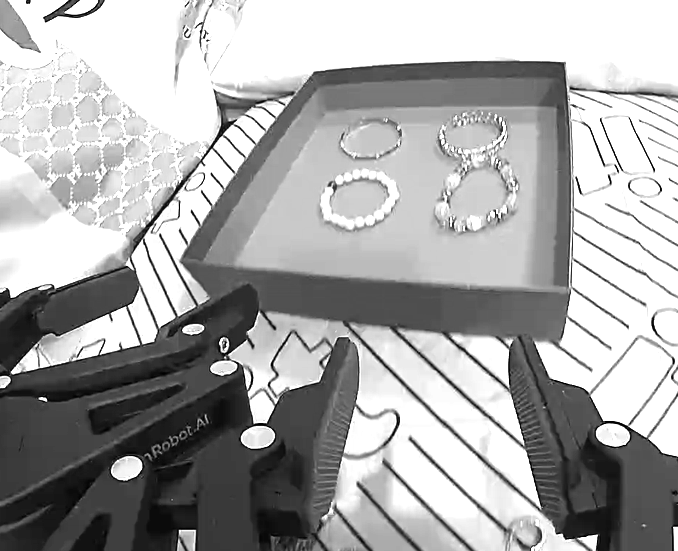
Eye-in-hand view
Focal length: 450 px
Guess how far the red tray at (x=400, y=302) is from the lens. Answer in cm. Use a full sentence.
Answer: Seen from the camera, the red tray at (x=400, y=302) lies at a depth of 24.1 centimeters.
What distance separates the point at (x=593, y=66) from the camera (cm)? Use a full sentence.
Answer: The z-distance from the camera to the point at (x=593, y=66) is 33.2 centimeters.
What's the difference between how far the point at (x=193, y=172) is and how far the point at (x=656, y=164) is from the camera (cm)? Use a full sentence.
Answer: The depth of the point at (x=193, y=172) exceeds that of the point at (x=656, y=164) by 18.7 centimeters.
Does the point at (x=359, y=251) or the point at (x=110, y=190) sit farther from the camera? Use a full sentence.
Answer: For the point at (x=359, y=251) versus the point at (x=110, y=190), the deeper object is the point at (x=110, y=190).
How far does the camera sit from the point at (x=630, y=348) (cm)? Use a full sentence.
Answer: The camera is separated from the point at (x=630, y=348) by 21.0 centimeters.
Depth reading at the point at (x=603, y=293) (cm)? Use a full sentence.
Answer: The distance between the lens and the point at (x=603, y=293) is 23.5 centimeters.
